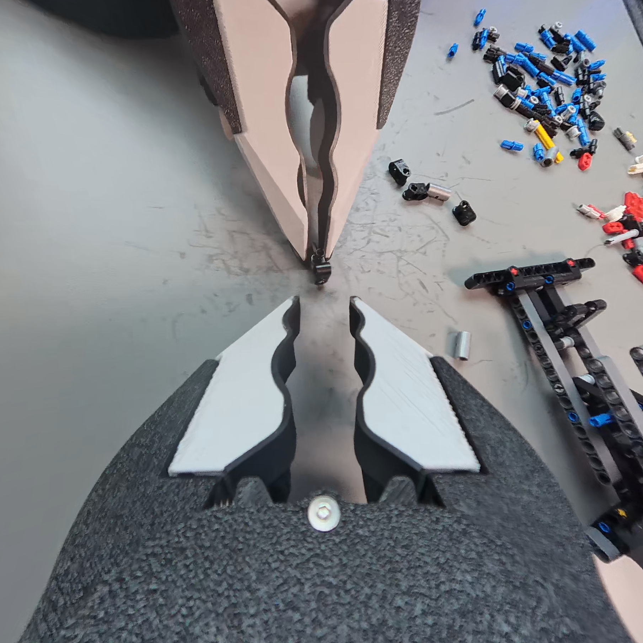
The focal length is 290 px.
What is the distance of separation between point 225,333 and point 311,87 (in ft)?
0.410

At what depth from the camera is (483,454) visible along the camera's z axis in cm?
6.4

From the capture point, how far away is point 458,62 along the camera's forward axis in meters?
0.239

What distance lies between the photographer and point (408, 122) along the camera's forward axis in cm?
21.0

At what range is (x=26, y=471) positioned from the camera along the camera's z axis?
4.51 inches

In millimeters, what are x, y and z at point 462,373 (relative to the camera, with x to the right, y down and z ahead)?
(84, 31, 167)

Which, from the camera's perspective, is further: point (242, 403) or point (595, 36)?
point (595, 36)

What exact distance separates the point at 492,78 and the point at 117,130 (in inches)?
11.28

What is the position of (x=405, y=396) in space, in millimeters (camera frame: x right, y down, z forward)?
(24, 21, 80)

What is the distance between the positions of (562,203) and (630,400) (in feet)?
0.532

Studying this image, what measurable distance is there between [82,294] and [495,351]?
0.225 meters

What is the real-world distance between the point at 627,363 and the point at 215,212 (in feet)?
0.944

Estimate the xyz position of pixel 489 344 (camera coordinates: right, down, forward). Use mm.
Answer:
(104, 15, 176)

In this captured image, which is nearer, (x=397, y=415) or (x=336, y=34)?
(x=397, y=415)

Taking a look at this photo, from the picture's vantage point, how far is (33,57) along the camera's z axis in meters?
0.161

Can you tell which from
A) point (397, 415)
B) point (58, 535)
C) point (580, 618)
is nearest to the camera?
point (580, 618)

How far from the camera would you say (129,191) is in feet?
0.504

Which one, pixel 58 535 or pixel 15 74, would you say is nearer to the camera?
pixel 58 535

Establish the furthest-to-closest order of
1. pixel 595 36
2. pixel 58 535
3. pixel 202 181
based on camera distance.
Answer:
1. pixel 595 36
2. pixel 202 181
3. pixel 58 535

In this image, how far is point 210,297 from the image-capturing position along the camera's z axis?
0.148m

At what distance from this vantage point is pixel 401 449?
6.5cm

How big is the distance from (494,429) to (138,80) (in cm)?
24.5

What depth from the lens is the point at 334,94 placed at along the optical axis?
12.1cm
